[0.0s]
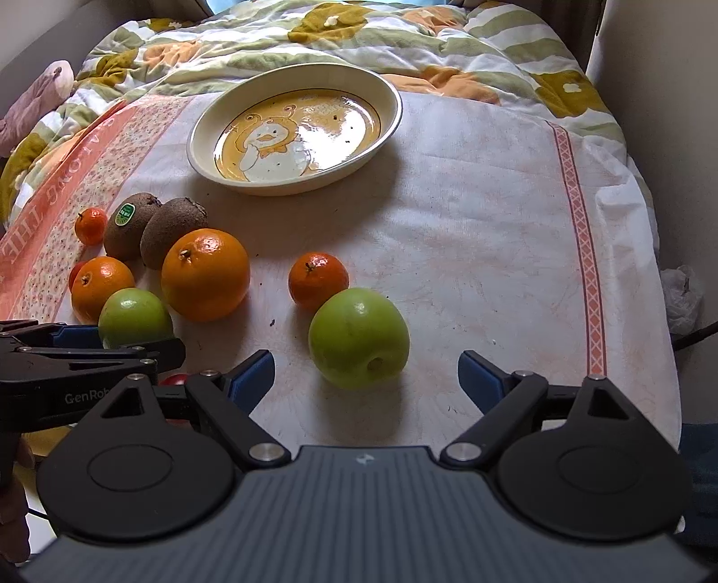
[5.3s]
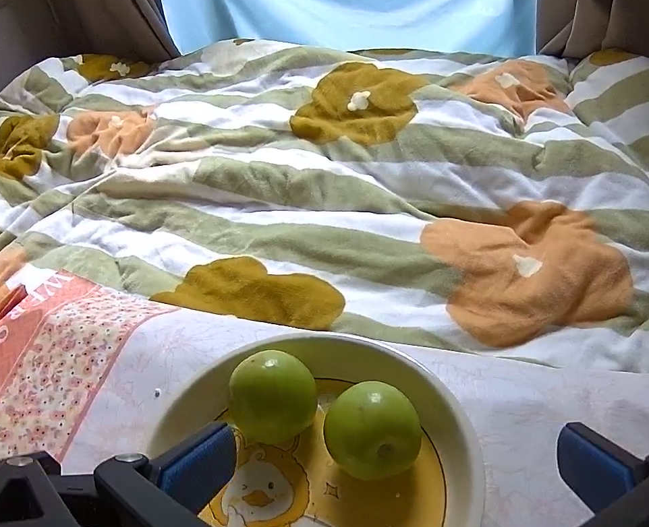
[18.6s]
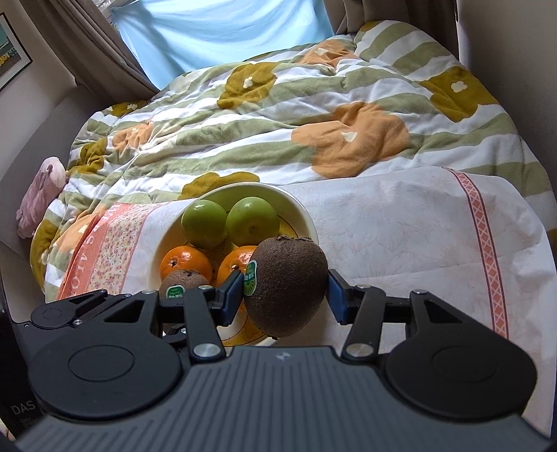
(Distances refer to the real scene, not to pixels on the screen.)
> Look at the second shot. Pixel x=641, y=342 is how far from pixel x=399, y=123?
51.8 cm
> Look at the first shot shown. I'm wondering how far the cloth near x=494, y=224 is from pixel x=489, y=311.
7.3 cm
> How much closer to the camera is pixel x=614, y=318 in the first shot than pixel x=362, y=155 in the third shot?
34.7 cm
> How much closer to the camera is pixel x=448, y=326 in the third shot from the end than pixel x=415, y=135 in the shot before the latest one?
58.2 cm
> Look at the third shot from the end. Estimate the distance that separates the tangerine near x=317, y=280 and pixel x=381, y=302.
4.5 cm
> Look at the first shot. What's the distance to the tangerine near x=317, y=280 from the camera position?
19.4 cm
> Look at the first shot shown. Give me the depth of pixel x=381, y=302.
16.9 cm
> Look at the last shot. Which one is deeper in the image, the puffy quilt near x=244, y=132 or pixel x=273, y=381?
the puffy quilt near x=244, y=132
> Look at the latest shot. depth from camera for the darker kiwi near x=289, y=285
12.0 cm
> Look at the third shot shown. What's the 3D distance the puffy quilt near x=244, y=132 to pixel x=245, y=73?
32.0 cm
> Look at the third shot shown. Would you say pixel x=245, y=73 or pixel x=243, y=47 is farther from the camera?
pixel x=243, y=47
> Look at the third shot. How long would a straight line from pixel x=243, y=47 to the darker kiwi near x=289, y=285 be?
147.6 cm
